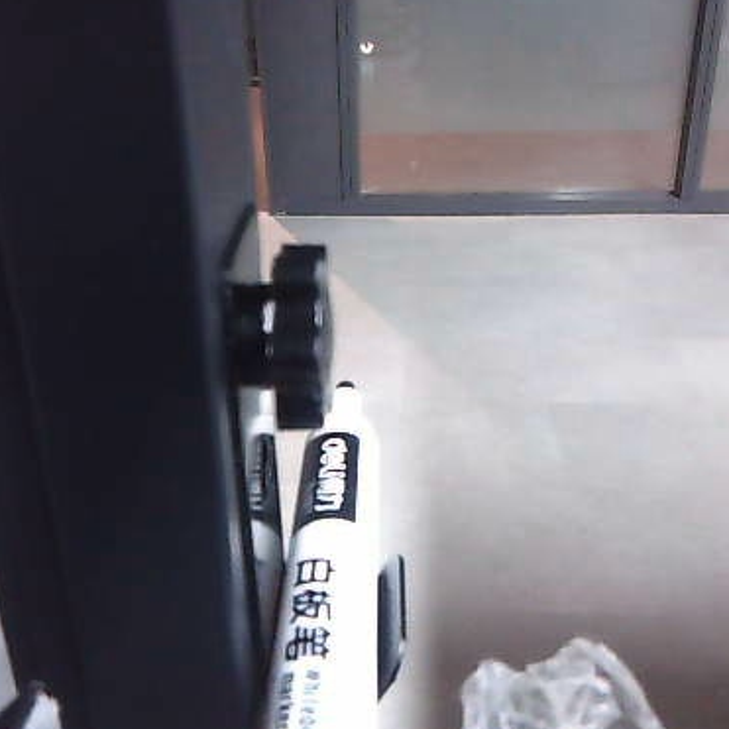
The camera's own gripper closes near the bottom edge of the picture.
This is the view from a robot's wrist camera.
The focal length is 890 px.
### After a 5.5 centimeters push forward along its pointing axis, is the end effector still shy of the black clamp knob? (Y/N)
N

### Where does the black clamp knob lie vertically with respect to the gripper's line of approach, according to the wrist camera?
up by 3.3 centimeters

